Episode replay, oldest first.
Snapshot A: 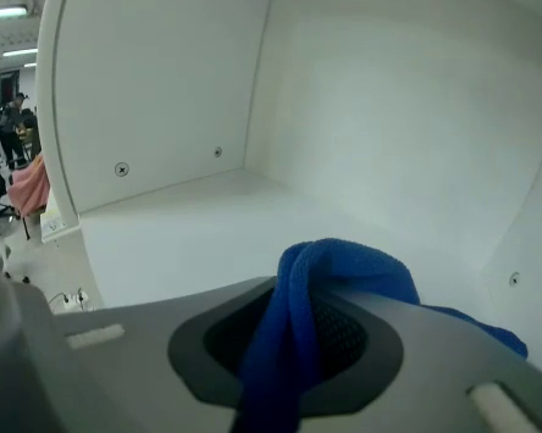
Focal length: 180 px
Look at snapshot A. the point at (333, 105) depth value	0.187 meters
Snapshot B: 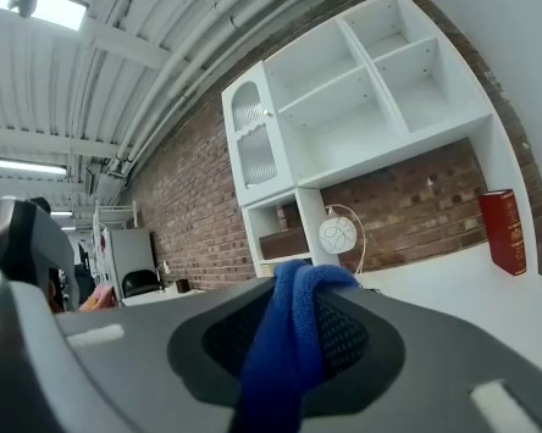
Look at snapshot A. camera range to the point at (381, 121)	0.162 meters
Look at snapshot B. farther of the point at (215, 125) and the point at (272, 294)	the point at (215, 125)
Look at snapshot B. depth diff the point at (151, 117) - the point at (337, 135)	0.913 meters
